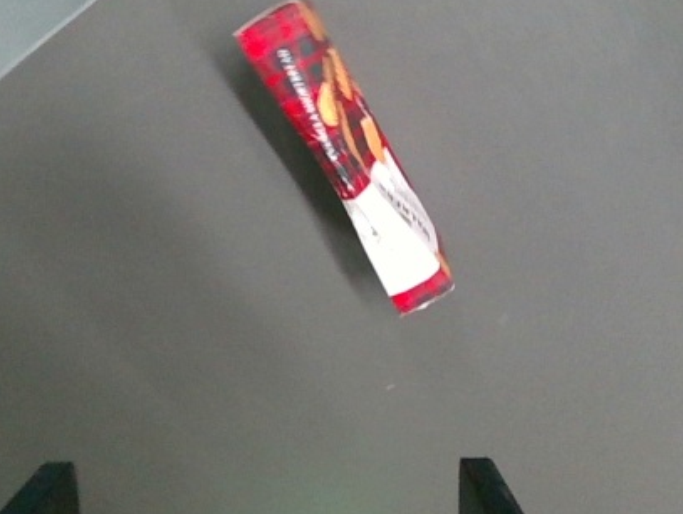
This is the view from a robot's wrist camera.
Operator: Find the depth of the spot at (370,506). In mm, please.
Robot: 614 mm
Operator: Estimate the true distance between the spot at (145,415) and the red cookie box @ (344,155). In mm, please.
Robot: 336 mm
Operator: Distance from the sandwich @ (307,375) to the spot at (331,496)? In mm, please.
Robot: not in the image
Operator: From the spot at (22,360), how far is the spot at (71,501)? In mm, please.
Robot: 485 mm
